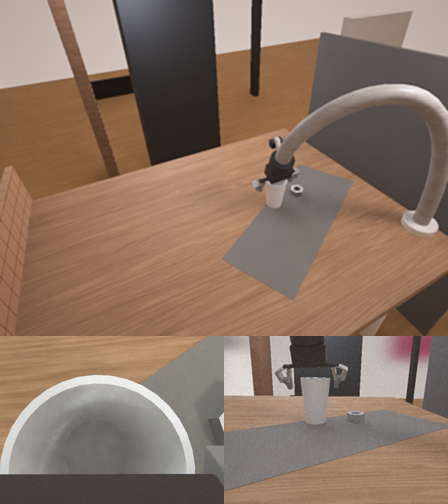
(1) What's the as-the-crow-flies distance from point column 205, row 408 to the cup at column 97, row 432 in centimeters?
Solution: 7.6
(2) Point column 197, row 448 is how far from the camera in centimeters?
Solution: 21.9
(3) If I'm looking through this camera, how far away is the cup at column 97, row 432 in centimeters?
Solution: 21.1
